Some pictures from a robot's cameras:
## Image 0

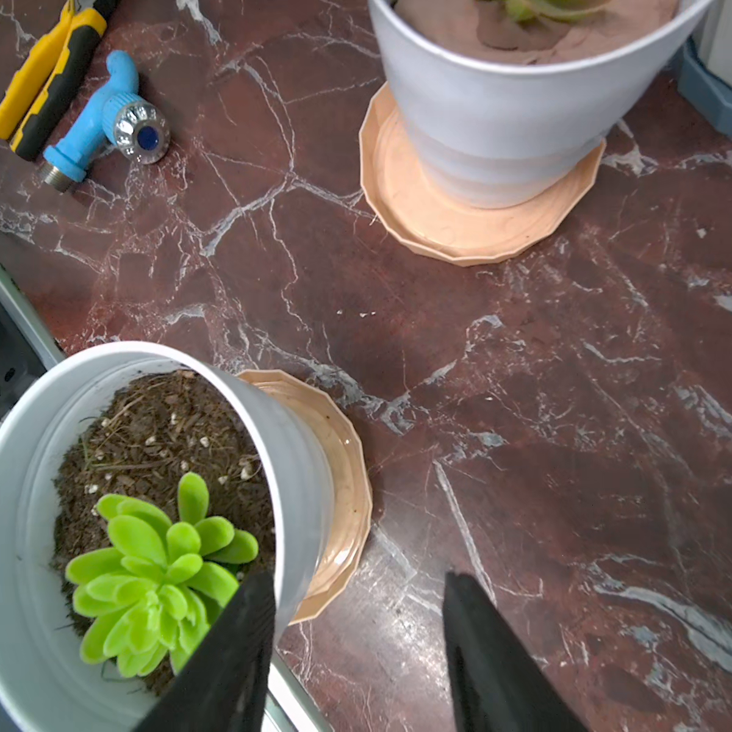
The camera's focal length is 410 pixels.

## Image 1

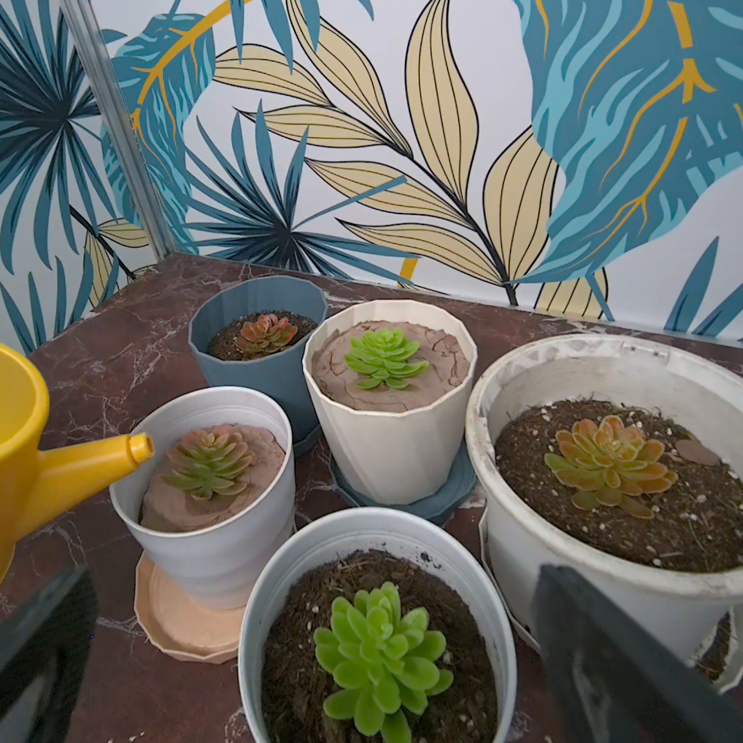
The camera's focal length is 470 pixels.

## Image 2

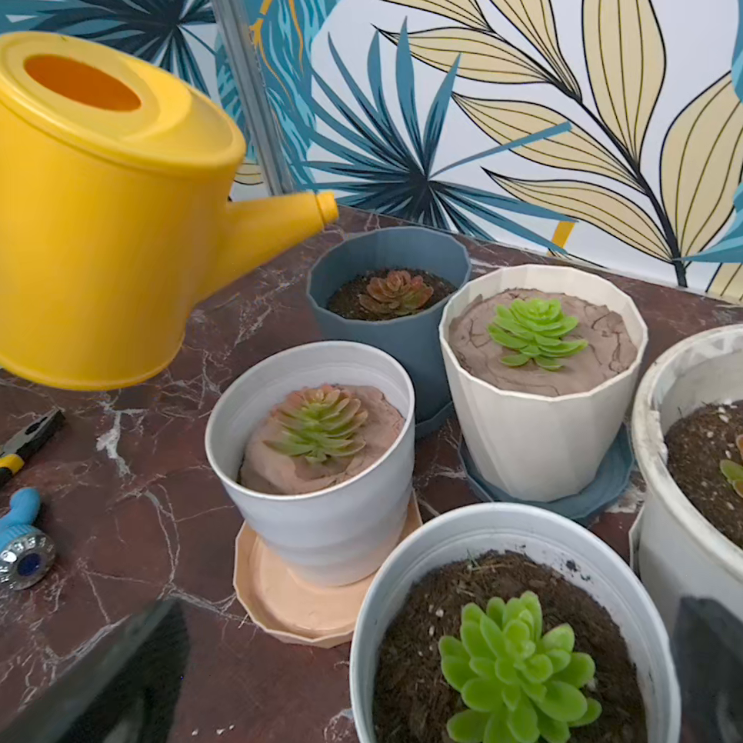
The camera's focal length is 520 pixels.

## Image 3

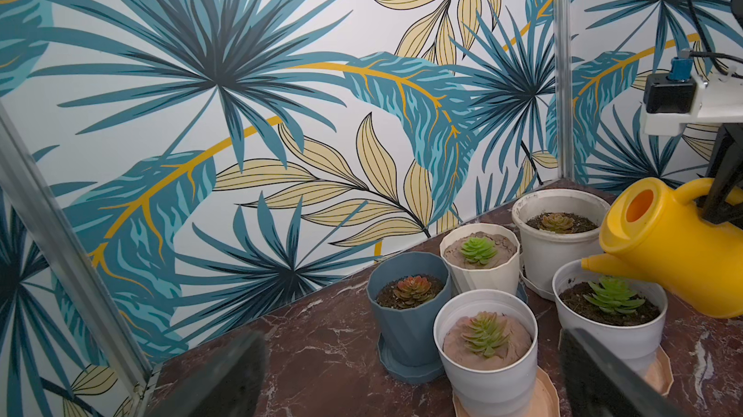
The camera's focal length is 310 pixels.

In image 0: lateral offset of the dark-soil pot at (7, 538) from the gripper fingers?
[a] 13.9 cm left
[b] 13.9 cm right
[a] 13.9 cm left
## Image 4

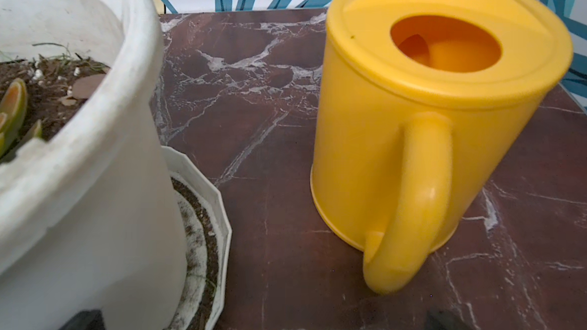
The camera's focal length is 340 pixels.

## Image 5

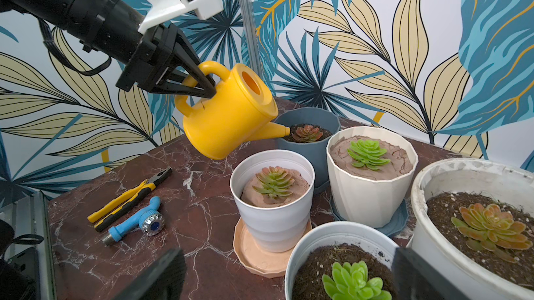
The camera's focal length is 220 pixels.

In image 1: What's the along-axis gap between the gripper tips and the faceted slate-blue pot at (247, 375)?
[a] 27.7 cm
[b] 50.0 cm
[a] 27.7 cm
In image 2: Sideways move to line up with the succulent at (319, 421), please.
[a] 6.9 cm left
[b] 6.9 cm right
[a] 6.9 cm left
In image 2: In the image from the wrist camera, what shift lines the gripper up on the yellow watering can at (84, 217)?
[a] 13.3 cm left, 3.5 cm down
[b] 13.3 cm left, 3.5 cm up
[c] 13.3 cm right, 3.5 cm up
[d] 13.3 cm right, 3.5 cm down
[b] 13.3 cm left, 3.5 cm up
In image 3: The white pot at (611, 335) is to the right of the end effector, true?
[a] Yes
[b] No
[a] Yes
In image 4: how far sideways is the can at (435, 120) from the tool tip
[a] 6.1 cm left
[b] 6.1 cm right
[b] 6.1 cm right
